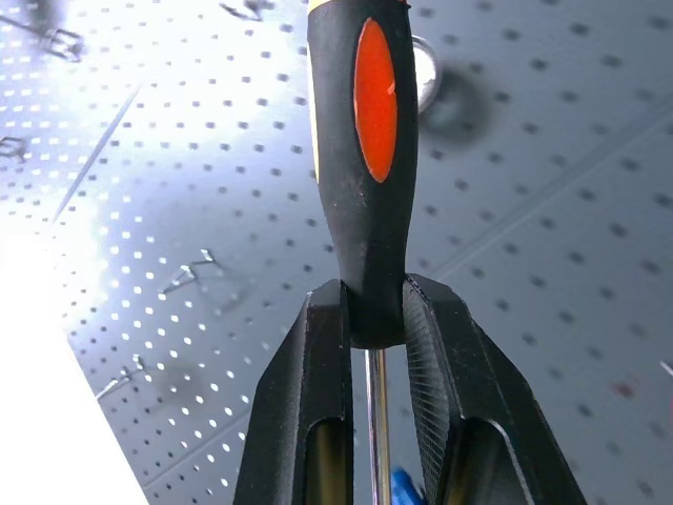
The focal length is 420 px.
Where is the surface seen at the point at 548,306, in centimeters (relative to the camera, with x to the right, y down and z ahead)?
(13.0, 3.1, 25.0)

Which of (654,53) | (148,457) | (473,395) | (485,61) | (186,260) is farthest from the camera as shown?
(148,457)

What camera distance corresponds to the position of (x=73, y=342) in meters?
0.482

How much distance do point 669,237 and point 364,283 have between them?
213 mm

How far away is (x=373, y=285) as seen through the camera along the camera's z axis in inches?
3.80

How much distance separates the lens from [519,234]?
10.03 inches

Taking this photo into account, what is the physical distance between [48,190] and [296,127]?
1.088 ft

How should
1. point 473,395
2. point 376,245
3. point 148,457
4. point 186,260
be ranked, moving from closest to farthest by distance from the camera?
point 473,395
point 376,245
point 186,260
point 148,457

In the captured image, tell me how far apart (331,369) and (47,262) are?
0.537 meters

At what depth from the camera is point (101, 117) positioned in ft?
1.362

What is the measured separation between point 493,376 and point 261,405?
0.121ft

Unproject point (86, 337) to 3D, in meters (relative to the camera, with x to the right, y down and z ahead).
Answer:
(-0.282, 0.093, 0.469)

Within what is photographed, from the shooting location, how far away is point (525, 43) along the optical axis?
0.244 meters

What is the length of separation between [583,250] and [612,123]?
0.238 feet

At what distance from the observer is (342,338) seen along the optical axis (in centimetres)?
7.3

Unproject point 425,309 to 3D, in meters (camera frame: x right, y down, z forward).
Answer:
(0.017, 0.010, 0.079)

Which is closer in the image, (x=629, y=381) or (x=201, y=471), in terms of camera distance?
(x=629, y=381)

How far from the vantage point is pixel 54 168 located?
45.9cm

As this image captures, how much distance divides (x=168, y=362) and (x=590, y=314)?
14.58 inches

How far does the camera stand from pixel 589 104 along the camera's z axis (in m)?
0.232

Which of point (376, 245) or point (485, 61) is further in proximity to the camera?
point (485, 61)

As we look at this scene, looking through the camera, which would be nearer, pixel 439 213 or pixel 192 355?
pixel 439 213

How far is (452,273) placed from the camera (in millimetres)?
276
